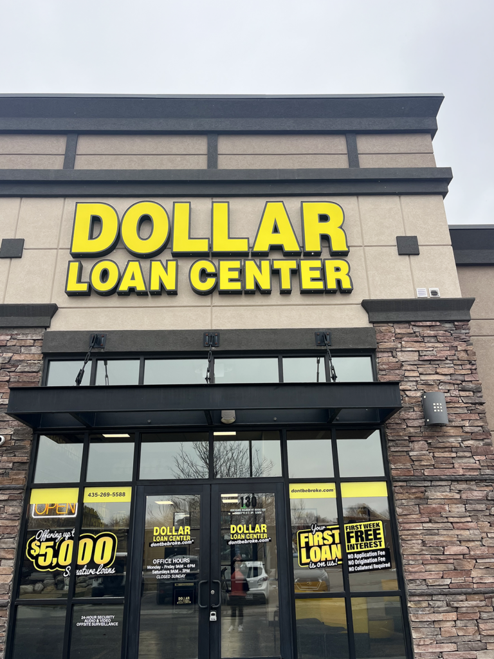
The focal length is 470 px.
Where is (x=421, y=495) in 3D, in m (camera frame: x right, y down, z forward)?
(2.68, 2.55, 7.19)

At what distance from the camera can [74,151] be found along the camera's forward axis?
9297 millimetres

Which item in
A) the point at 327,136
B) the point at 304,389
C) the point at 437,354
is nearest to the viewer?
the point at 304,389

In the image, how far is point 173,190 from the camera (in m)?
9.09

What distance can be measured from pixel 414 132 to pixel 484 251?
2819mm

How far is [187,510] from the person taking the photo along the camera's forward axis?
23.2ft

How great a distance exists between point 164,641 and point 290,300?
5556 mm

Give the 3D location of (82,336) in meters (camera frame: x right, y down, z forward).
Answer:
(-2.81, 0.13, 7.99)

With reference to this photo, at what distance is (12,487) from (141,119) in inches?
285

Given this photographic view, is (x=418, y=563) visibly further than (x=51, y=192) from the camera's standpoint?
No

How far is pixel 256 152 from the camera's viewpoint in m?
9.50

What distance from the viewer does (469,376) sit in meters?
7.87

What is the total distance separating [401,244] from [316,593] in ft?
19.8

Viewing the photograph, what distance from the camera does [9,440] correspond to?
7.38 m

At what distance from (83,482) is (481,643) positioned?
6160 mm

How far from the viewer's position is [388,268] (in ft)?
28.2

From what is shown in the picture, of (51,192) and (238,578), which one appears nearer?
(238,578)

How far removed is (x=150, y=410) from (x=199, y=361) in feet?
5.52

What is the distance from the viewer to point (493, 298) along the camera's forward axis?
9.34 metres

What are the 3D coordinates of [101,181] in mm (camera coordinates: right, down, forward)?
(-2797, -2847, 9023)

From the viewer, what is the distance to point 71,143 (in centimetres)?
934

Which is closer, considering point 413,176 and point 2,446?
point 2,446

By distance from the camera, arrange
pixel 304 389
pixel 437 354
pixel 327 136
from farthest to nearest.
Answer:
pixel 327 136 → pixel 437 354 → pixel 304 389
